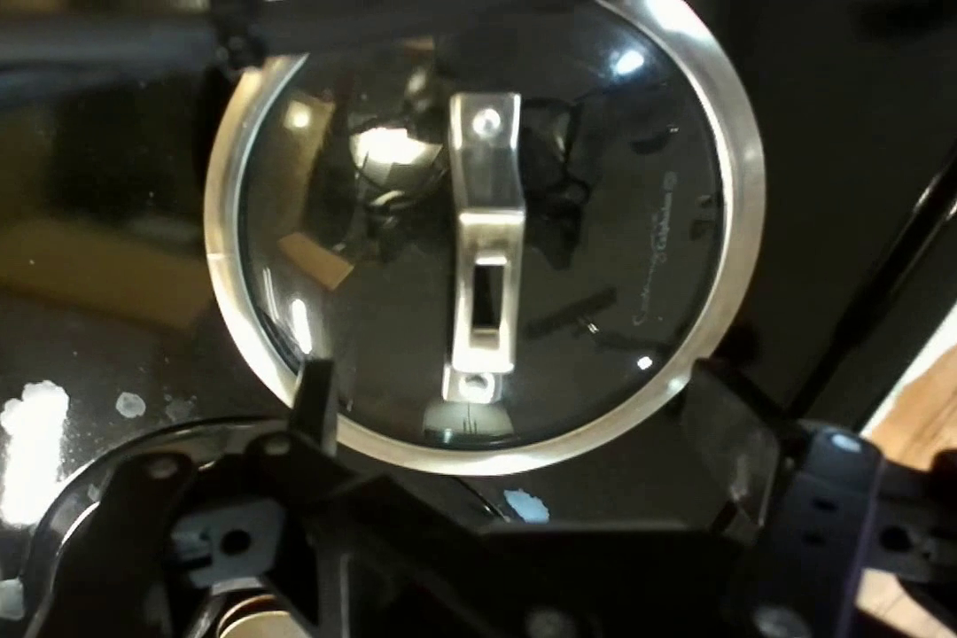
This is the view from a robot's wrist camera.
range to the lid ... 17.4 cm.
object width the lid ... 16.1 cm.
